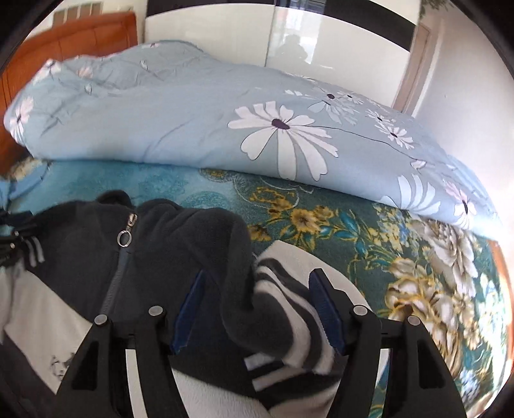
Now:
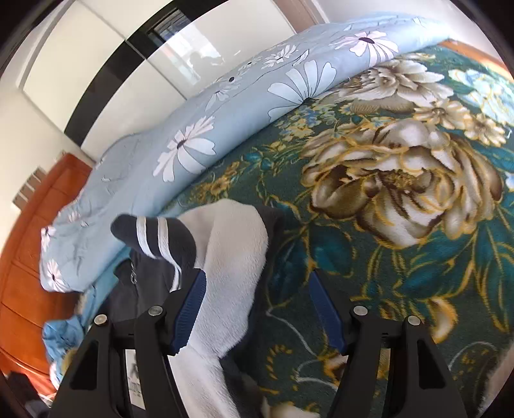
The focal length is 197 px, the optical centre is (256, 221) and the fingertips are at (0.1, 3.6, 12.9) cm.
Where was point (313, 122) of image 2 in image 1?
[403, 239]
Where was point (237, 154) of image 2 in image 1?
[331, 199]
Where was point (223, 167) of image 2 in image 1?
[311, 199]
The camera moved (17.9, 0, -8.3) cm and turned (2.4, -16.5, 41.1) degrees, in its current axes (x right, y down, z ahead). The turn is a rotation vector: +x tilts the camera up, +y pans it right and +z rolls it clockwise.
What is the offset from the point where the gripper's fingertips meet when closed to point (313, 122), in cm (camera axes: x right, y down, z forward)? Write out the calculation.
Match in image 1: (403, 239)
Lens distortion: too large to triangulate
Depth by eye ≈ 26.5 cm
Right of the camera ≈ 8.6 cm
Down from the camera ≈ -15.0 cm
From the fingertips = (right, down, depth) - fingertips = (8.6, -15.0, 26.5) - (0.1, 3.6, 12.9) = (8.5, -18.6, 13.6) cm
If I closed now, would that point be between the fingertips? no
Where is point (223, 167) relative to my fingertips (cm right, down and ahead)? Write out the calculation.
Match in image 1: (311, 199)
Lens distortion: small
Without the rotation = (311, 199) rotated by (-2.4, 16.5, -41.1) degrees = (343, 150)
Shift in x = 343 - 223 = 120 px
Pixels from centre = 343 - 256 = 87 px
Depth = (focal length * move right - pixels from centre * move ahead) / shift = (197 * 17.9 - 87 * (-8.3)) / 120 = (3526.3 - (-722.1)) / 120 = 4248.4 / 120 = 35.4 cm
Right of the camera ≈ -6.2 cm
Down from the camera ≈ -10.1 cm
From the fingertips = (right, down, depth) - fingertips = (-6.2, -10.1, 35.4) - (0.1, 3.6, 12.9) = (-6.3, -13.7, 22.5) cm
If I closed now, would that point be between the fingertips? no
